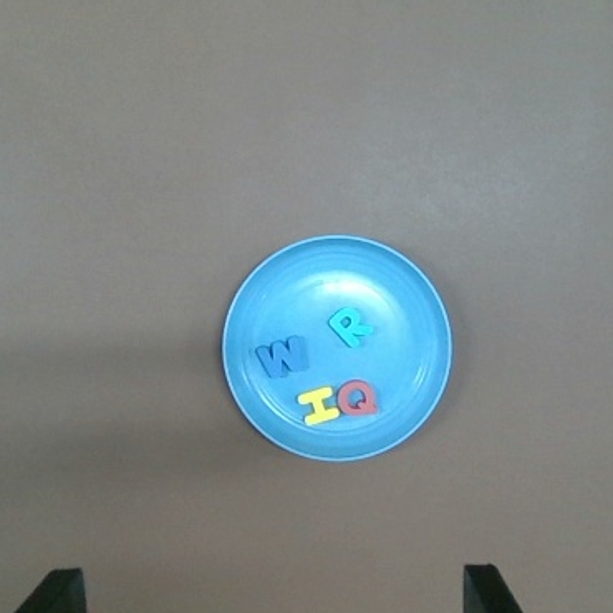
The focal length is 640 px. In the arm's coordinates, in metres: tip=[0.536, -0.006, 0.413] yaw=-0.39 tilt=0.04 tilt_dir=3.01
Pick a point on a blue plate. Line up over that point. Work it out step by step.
Blue plate: at (338, 330)
Going straight down, the gripper lands at: (320, 350)
Offset right in the image ≈ 0.016 m
Offset up in the image ≈ 0.019 m
Image right, in the arm's axes = (cos(yaw), sin(yaw)) = (cos(-0.39), sin(-0.39)) = (0.925, -0.380)
Image up, in the arm's axes = (-sin(yaw), cos(yaw)) = (0.380, 0.925)
Move = offset right * image right + offset up * image up = 0.016 * (0.925, -0.380) + 0.019 * (0.380, 0.925) = (0.022, 0.011) m
New position = tip + move = (0.536, -0.006) + (0.022, 0.011) = (0.558, 0.005) m
Length of the move = sqrt(0.022^2 + 0.011^2) = 0.025 m
Lined up to begin with (within 0.02 m)? 0.025 >= 0.02, so no
